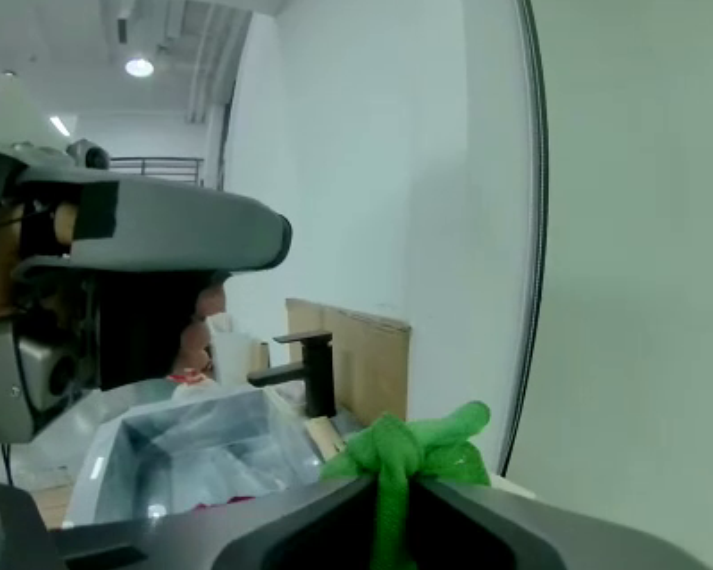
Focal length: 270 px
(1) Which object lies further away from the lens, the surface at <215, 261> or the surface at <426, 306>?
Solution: The surface at <426, 306>
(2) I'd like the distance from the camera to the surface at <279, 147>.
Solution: ~1.073 m
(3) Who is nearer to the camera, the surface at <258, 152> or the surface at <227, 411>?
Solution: The surface at <227, 411>
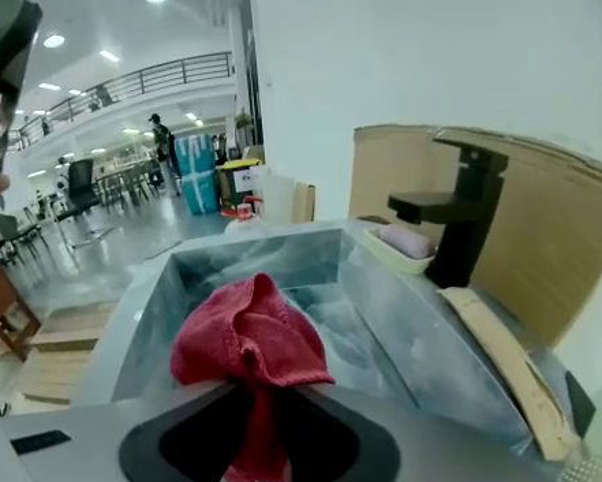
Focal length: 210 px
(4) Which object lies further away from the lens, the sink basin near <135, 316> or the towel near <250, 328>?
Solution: The sink basin
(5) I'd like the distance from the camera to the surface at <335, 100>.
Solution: ~0.688 m
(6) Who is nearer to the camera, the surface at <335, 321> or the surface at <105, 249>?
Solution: The surface at <335, 321>
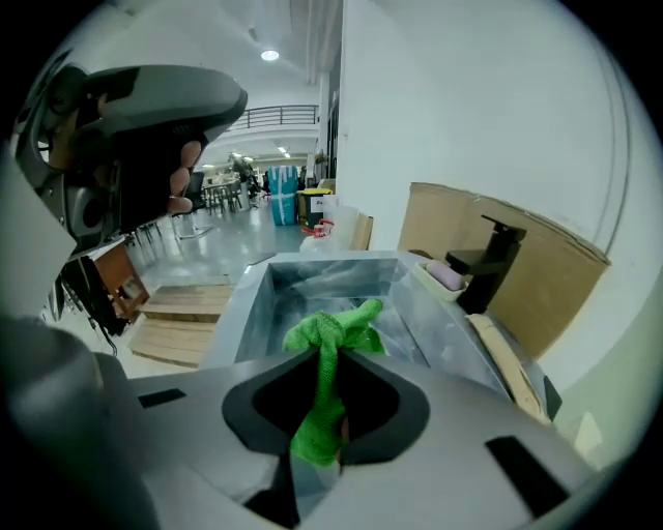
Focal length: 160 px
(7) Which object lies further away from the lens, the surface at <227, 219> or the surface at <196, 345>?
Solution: The surface at <227, 219>
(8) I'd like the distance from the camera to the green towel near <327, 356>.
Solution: ~0.097 m
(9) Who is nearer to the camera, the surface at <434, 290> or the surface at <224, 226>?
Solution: The surface at <434, 290>
